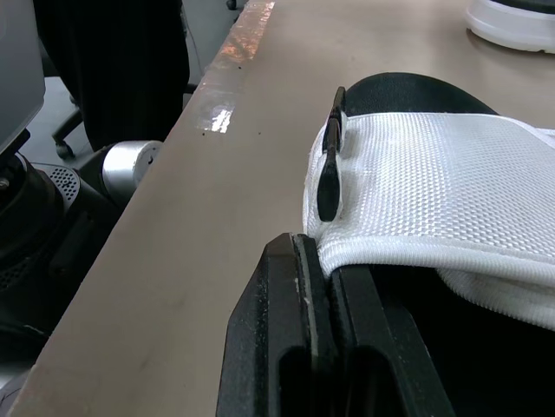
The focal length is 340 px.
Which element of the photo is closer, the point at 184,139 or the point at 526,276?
the point at 526,276

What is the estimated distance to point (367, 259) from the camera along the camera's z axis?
0.219ft

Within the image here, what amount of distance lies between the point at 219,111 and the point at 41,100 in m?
0.123

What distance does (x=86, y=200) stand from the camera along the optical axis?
31.1cm

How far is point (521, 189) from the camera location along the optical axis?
83 millimetres

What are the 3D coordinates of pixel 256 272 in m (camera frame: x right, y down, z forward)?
(-0.005, 0.013, 0.071)

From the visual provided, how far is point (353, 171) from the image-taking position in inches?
3.47

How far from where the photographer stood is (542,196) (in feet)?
0.269

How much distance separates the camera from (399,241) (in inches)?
2.68

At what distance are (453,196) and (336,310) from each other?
40 mm

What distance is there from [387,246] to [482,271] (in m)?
0.019

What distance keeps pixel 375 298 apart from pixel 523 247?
0.033m

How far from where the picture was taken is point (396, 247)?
0.067 meters

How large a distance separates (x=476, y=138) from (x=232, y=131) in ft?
0.500

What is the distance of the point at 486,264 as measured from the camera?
65 millimetres

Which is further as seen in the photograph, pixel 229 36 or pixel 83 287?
pixel 229 36

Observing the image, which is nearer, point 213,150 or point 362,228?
point 362,228

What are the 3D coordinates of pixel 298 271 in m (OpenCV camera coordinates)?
(0.004, 0.012, 0.067)

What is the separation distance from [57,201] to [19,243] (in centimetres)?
4.9

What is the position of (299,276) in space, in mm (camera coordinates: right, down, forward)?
(4, 13, 66)

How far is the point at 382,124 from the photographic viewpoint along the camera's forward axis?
0.355ft

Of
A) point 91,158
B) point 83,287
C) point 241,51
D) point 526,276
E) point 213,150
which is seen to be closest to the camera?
point 526,276

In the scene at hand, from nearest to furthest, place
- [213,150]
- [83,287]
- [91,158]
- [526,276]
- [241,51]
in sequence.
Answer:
[526,276], [83,287], [213,150], [241,51], [91,158]
